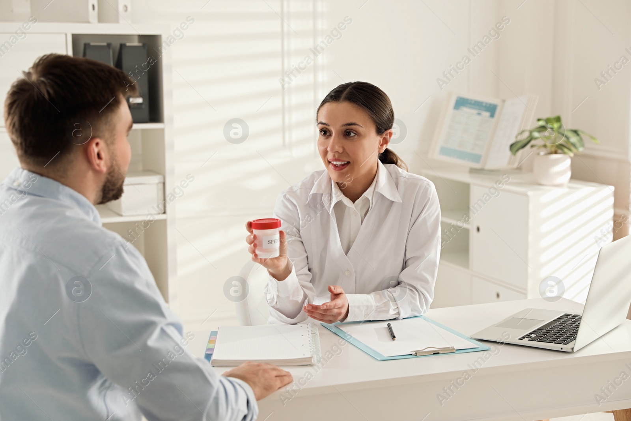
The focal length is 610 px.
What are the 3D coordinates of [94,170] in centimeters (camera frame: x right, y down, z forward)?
(-43, -8, 118)

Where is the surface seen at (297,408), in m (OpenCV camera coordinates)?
(-0.04, 0.47, 1.43)

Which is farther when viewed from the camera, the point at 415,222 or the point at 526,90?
the point at 526,90

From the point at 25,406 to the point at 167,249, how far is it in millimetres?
2006

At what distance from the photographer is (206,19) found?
11.9 feet

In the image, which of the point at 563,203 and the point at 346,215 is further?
the point at 563,203

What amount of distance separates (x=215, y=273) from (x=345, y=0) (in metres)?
1.92

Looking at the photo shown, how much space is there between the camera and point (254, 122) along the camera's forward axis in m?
3.80

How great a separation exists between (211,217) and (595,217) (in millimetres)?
2239

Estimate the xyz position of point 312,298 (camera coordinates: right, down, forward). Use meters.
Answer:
(-0.01, 0.30, 2.07)

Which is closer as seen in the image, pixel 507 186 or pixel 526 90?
pixel 507 186

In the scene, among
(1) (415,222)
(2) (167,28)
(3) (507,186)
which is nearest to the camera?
(1) (415,222)

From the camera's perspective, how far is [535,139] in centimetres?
355

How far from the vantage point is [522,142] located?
3553mm

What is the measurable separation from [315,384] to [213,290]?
8.05 feet

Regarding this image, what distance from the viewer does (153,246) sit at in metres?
3.31

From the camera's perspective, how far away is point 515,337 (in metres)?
1.71

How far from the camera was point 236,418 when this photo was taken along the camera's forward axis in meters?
1.22

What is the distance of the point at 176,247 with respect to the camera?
3098mm

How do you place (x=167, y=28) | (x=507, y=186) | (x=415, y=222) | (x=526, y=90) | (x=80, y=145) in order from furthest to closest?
(x=526, y=90)
(x=507, y=186)
(x=167, y=28)
(x=415, y=222)
(x=80, y=145)

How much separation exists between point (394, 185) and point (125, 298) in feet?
4.41

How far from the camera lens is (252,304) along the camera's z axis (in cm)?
213

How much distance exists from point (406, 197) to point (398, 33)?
218 centimetres
